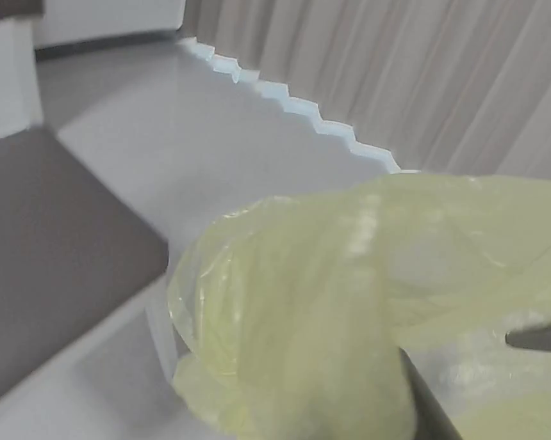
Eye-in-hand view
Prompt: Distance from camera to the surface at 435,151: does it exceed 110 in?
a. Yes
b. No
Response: b

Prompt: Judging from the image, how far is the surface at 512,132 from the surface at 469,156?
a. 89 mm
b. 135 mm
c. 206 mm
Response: c

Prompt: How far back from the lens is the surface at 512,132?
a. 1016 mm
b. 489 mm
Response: a

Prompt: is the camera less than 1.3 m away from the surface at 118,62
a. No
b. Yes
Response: a

